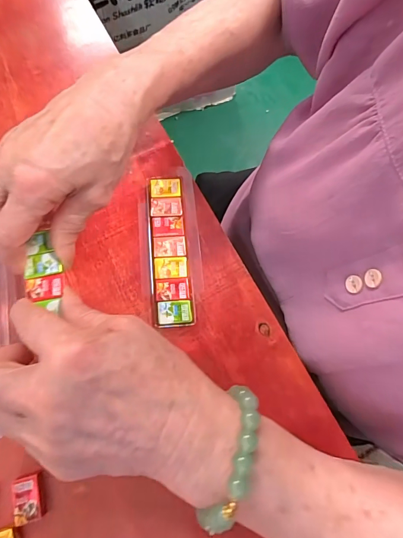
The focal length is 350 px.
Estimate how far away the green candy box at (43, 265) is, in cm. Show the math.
Opposite edges: (23, 273), (62, 266)
Real size ≈ 2.7 cm
Apparent size = √((62 - 23)² + (273 - 266)²) = 40 px
Distance = focal length · real size / apparent size = 350 · 2.7 / 40 = 23.6 cm
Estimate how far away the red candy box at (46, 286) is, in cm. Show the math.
Opposite edges: (24, 291), (63, 285)
Real size ≈ 2.6 cm
Apparent size = √((63 - 24)² + (291 - 285)²) = 39 px
Distance = focal length · real size / apparent size = 350 · 2.6 / 39 = 23.3 cm
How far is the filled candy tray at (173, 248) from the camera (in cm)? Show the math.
Opposite edges: (162, 177), (176, 328)
Real size ≈ 12.3 cm
Apparent size = √((176 - 162)² + (328 - 177)²) = 152 px
Distance = focal length · real size / apparent size = 350 · 12.3 / 152 = 28.3 cm
